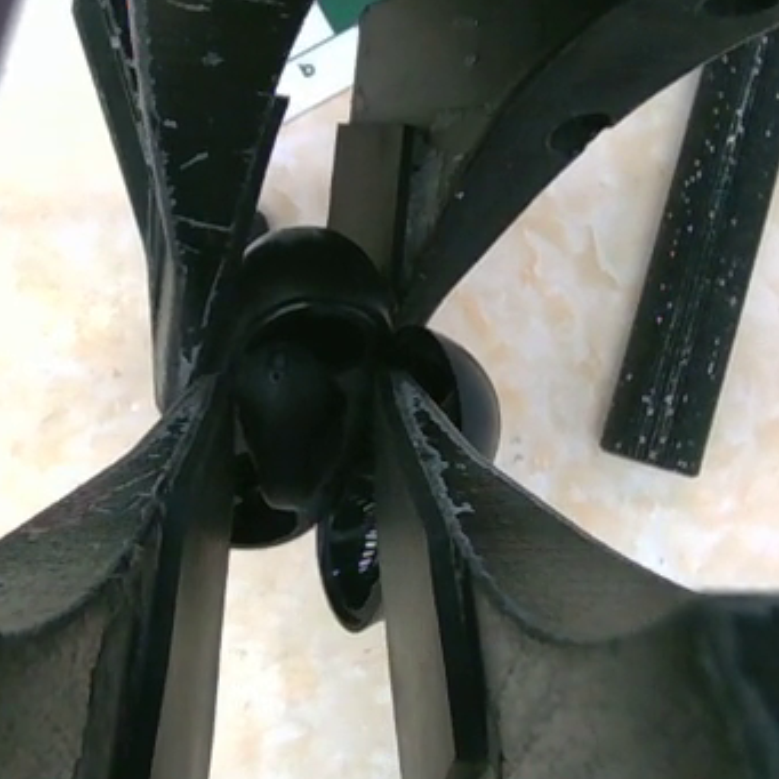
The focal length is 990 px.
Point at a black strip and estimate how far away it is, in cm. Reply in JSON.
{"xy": [713, 247], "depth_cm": 38.3}
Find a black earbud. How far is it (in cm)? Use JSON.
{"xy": [288, 396], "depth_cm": 13.7}
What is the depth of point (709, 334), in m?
0.380
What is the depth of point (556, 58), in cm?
11.8
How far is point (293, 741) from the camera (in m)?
0.378
